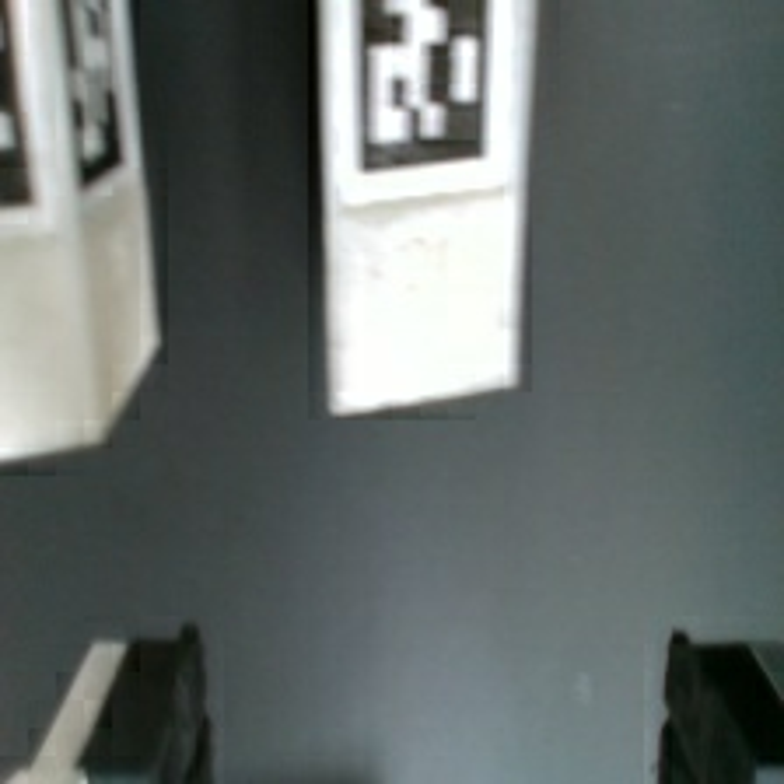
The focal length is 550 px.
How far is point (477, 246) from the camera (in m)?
0.09
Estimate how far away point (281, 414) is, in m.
0.12
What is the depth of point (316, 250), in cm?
11.5
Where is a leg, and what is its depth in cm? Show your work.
Location: (428, 194)
Edge pixels: (323, 208), (523, 208)
Apparent size = 523 - 323 = 200 px
True size ≈ 3.1 cm
Distance from the camera = focal length × true size / apparent size = 550 × 3.1 / 200 = 8.5 cm
